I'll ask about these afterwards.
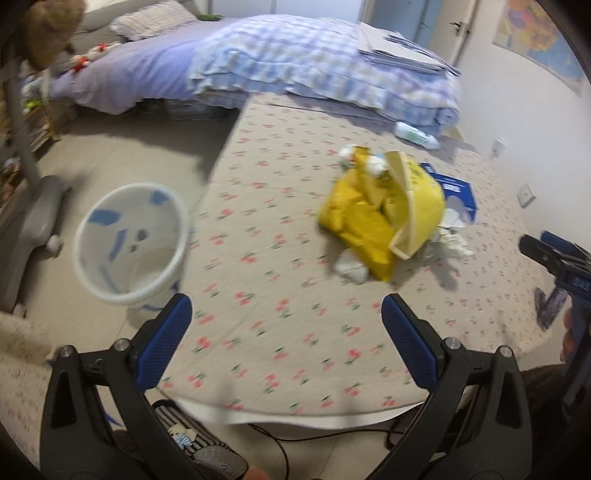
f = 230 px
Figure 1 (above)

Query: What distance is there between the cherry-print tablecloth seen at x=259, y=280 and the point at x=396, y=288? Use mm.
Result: ~165 mm
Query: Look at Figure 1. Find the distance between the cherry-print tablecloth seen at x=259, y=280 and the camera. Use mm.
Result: ~237 mm
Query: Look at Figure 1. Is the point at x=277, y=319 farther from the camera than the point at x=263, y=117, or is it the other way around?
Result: the point at x=263, y=117
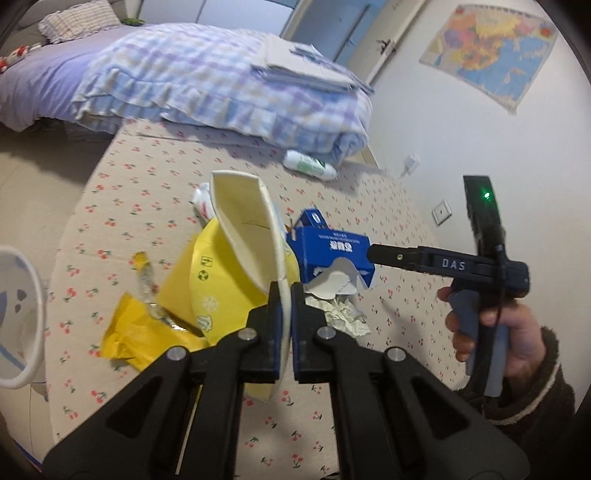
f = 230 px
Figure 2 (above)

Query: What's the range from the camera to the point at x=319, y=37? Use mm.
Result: ~2695 mm
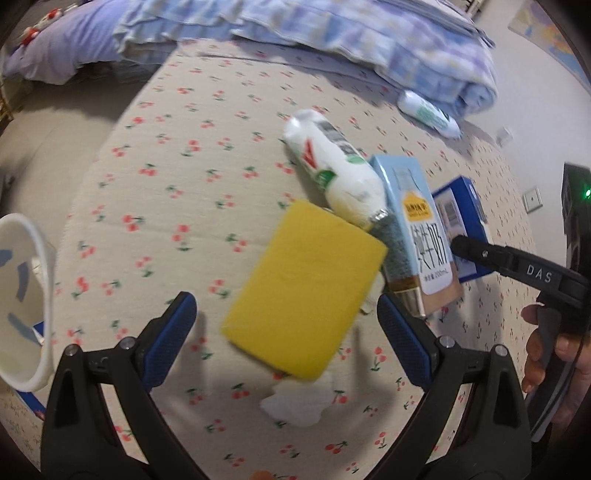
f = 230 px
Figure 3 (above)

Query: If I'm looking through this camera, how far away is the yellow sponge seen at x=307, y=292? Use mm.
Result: ~110 mm
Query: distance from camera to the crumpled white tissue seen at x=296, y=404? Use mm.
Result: ~107 mm
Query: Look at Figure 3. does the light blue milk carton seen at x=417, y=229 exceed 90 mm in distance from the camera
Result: yes
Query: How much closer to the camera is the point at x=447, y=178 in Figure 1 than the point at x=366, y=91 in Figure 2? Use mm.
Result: 169 mm
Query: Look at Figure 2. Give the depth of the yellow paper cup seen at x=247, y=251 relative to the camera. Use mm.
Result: ~132 mm
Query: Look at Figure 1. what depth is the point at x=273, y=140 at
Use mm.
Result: ~370 mm
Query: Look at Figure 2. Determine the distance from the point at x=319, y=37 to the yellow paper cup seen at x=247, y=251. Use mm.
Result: ~4156 mm
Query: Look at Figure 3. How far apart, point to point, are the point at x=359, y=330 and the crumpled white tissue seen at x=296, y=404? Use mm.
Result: ~69 mm
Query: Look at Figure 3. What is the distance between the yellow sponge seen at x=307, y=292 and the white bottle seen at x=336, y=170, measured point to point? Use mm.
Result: ~77 mm
